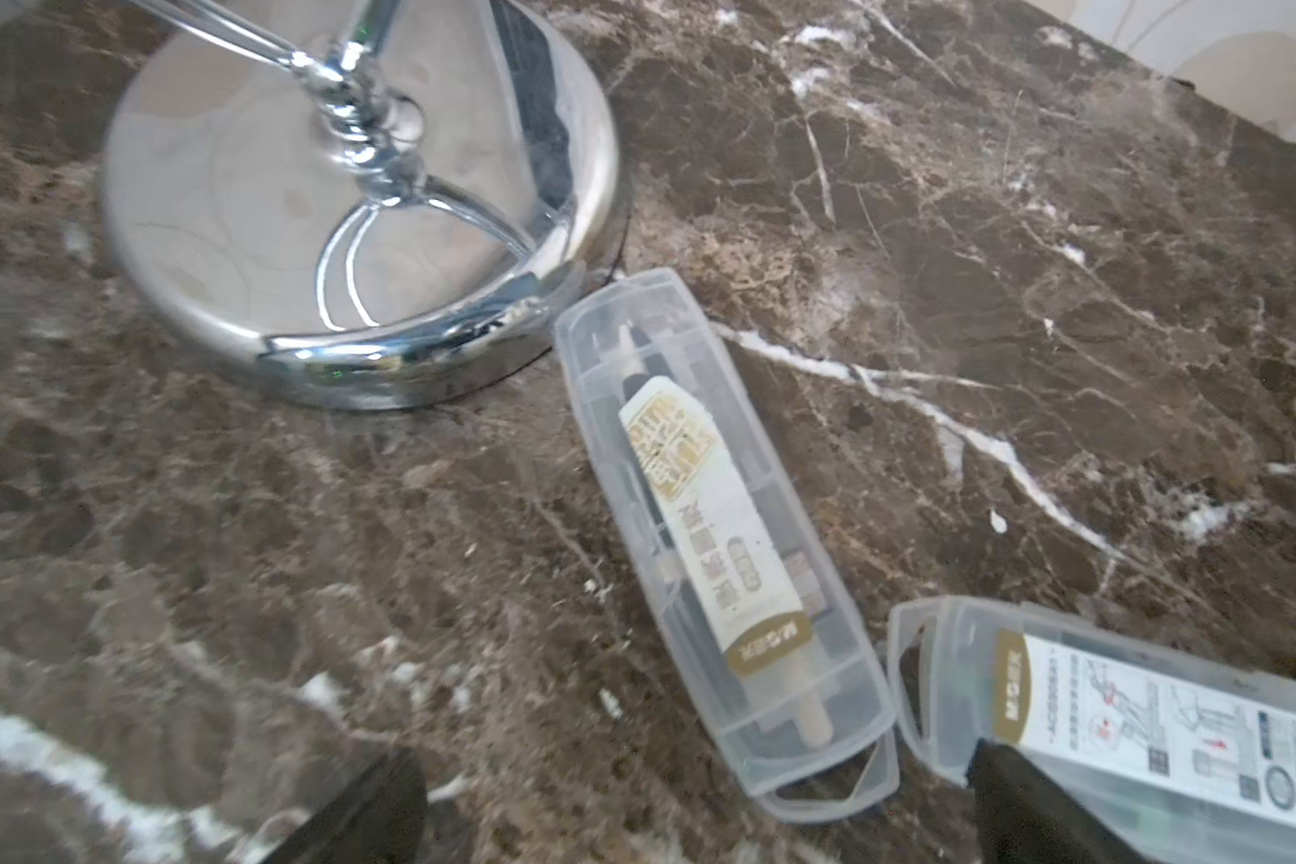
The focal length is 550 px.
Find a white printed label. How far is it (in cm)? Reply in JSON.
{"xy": [1132, 722], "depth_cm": 13.1}
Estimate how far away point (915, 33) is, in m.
0.227
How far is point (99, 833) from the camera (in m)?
0.119
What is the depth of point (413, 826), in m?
0.092
